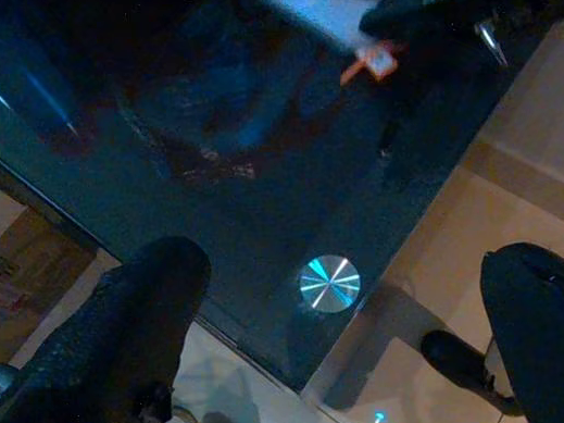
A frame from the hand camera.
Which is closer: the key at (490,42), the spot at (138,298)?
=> Looks like the spot at (138,298).
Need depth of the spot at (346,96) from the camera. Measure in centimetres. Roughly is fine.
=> 25 centimetres, roughly.
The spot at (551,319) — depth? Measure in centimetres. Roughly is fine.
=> It's 7 centimetres away.
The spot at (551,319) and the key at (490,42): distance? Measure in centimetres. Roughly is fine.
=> Roughly 21 centimetres.
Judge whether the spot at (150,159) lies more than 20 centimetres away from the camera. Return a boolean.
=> true
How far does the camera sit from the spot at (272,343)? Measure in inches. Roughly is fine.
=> Somewhere near 8 inches.
